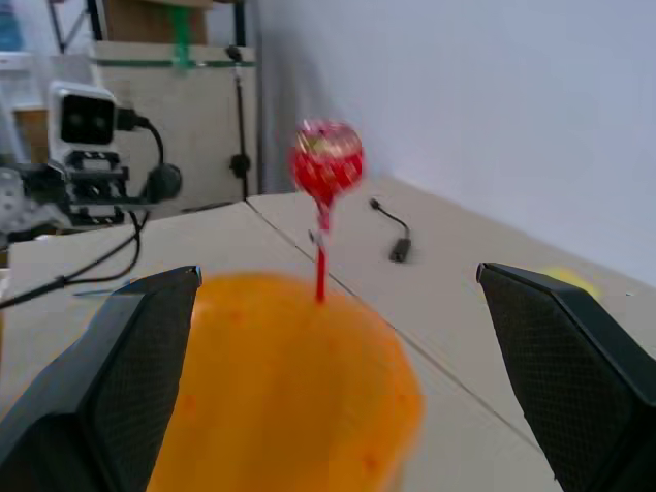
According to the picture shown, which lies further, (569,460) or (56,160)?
(56,160)

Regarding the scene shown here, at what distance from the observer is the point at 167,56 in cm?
97.8

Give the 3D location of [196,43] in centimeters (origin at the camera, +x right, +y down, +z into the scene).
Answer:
(-33.6, -51.8, 102.6)

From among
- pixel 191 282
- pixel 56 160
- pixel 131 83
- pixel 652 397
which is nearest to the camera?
pixel 652 397

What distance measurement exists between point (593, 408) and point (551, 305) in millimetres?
18

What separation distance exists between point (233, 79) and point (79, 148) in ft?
2.867

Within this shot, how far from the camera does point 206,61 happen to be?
3.412 feet

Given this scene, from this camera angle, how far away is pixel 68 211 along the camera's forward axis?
0.311 metres

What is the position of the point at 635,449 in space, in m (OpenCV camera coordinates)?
(0.043, 0.029, 0.057)

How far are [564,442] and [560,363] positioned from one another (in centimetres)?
1.3

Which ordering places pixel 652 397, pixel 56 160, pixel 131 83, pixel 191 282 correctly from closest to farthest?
pixel 652 397 → pixel 191 282 → pixel 56 160 → pixel 131 83

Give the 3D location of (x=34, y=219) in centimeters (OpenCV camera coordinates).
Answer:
(-24.8, -2.2, 33.5)

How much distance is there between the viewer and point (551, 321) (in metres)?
0.072

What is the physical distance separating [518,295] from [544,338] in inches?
0.49

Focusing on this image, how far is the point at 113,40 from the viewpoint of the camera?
924 mm

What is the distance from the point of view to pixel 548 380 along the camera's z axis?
0.073 meters

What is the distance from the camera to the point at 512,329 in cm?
8.6

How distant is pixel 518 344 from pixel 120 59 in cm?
108.2

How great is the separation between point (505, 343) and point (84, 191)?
32.4cm

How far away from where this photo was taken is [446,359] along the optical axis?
0.439 metres

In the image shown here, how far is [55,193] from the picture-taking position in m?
0.300

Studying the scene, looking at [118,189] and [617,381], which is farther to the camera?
[118,189]
